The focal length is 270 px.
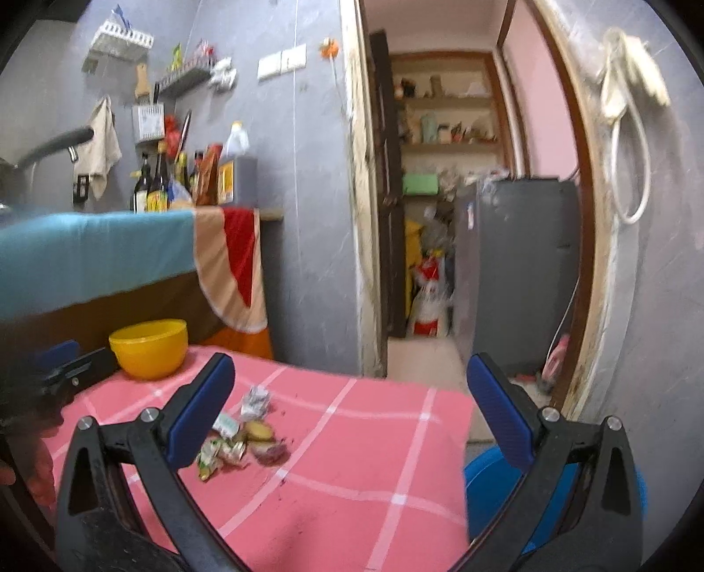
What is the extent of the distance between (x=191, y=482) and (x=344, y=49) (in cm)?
94.3

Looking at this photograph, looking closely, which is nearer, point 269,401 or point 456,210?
point 269,401

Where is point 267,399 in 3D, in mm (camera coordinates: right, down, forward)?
(-90, 134, 271)

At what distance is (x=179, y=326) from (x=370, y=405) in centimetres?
32.7

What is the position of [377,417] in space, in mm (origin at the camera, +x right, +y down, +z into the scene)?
(31, 142, 251)

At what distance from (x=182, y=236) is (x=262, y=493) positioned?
40.9 centimetres

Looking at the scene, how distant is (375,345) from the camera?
0.74 metres

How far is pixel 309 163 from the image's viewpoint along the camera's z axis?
669 mm

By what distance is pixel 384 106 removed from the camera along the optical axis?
131.1 cm

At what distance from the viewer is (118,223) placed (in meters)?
0.27

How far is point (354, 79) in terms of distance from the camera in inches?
23.26

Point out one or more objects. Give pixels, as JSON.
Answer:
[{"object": "blue bin", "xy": [480, 497]}]

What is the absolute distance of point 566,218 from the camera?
0.79 metres

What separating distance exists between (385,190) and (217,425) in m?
1.38

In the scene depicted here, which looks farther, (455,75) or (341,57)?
(455,75)

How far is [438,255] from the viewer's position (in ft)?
5.09

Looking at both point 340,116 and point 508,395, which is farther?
point 340,116

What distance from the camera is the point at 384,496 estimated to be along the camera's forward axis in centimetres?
14.6
